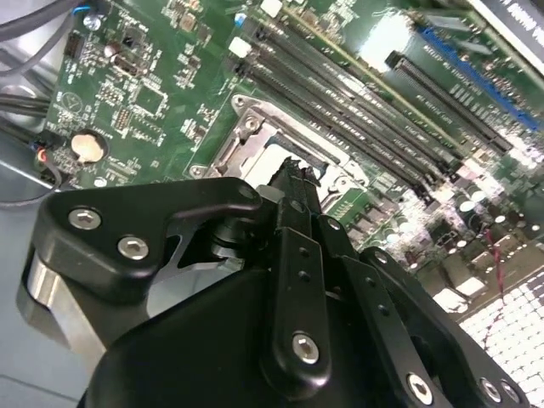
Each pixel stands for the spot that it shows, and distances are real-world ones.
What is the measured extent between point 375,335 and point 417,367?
0.010 meters

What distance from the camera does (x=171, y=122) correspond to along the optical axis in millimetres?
207

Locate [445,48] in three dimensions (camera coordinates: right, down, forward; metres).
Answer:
(0.089, -0.078, 0.168)

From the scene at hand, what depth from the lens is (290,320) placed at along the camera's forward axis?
67 mm

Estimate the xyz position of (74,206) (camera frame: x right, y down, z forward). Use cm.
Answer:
(-4.2, 0.1, 7.2)

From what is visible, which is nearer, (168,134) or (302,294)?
(302,294)

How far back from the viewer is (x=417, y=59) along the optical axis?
0.181m

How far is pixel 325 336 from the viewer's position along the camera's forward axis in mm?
68

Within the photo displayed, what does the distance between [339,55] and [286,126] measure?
49mm

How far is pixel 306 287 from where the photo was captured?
0.079m

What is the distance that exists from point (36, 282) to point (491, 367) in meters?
0.110

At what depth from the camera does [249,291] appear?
79 mm

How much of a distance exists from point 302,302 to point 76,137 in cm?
19.6

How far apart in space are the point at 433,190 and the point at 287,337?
0.586 feet

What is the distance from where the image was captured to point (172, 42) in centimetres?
18.2

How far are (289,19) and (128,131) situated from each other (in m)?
0.117

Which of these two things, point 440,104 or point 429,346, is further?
point 440,104

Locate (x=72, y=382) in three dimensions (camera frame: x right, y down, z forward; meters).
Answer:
(-0.093, 0.085, 0.157)

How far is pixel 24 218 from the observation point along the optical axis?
20.2cm

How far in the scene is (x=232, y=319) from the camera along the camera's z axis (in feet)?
0.230

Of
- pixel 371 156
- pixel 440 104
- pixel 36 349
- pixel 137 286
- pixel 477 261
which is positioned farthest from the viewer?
pixel 477 261

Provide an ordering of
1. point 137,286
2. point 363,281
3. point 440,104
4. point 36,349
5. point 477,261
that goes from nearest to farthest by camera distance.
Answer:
1. point 137,286
2. point 363,281
3. point 36,349
4. point 440,104
5. point 477,261

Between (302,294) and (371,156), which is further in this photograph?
(371,156)
